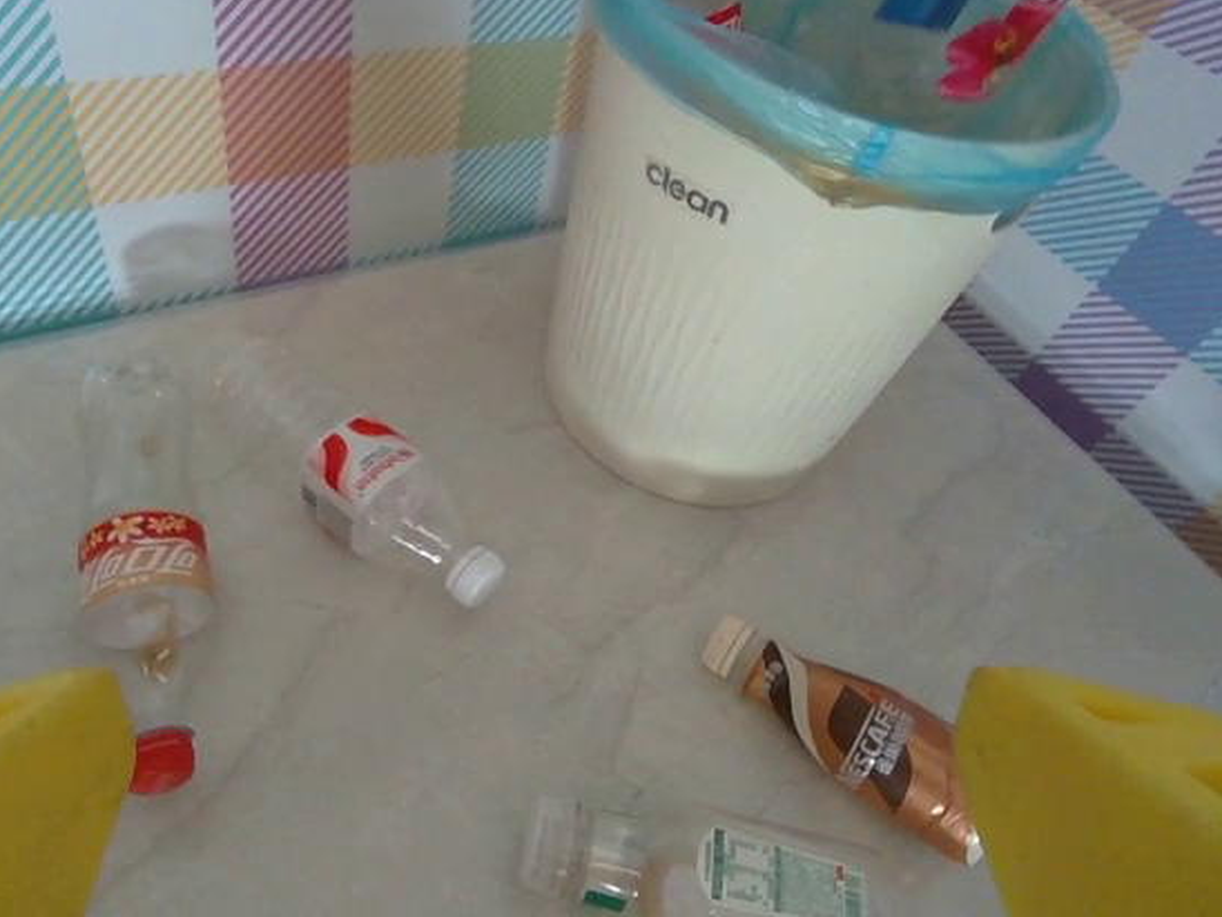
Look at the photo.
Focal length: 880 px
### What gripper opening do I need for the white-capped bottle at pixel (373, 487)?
Best guess: 6.2 cm.

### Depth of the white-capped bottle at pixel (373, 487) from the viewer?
It's about 47.8 cm away.

